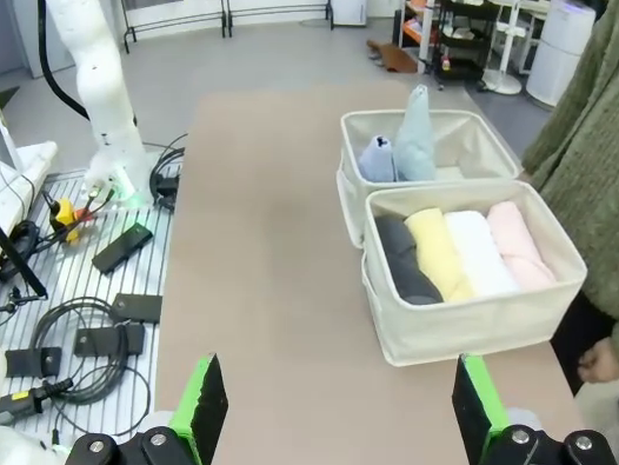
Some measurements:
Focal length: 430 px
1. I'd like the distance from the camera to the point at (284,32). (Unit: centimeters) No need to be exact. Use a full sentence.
The point at (284,32) has a depth from the camera of 387 centimeters.
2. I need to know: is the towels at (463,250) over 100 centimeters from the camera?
No.
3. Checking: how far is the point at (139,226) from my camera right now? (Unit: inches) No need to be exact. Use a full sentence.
From the lens, the point at (139,226) is about 38 inches away.
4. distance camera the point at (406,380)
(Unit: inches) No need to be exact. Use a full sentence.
Seen from the camera, the point at (406,380) lies at a depth of 22 inches.
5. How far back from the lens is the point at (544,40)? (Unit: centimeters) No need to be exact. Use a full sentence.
In camera coordinates, the point at (544,40) has a depth of 264 centimeters.
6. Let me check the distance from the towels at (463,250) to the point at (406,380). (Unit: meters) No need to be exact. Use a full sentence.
The actual distance between the towels at (463,250) and the point at (406,380) is close to 0.22 meters.
